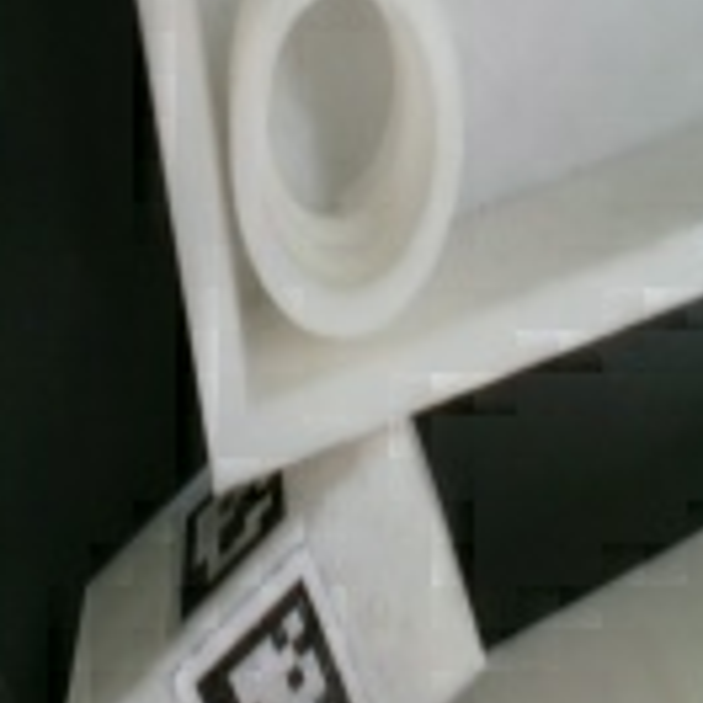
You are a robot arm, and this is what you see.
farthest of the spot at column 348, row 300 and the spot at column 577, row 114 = spot at column 577, row 114
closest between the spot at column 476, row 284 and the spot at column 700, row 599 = spot at column 476, row 284
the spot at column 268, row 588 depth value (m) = 0.133
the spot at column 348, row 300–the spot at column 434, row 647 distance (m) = 0.037
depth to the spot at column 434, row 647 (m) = 0.138
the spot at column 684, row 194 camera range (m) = 0.138
